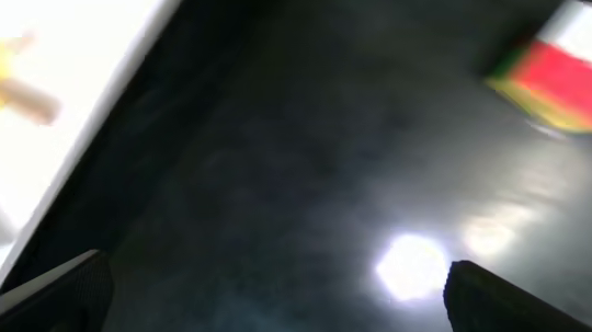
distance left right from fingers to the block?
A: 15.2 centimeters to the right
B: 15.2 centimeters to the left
A
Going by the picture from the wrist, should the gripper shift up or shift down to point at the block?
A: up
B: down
A
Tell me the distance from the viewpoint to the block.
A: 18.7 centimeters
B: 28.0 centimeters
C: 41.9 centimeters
A
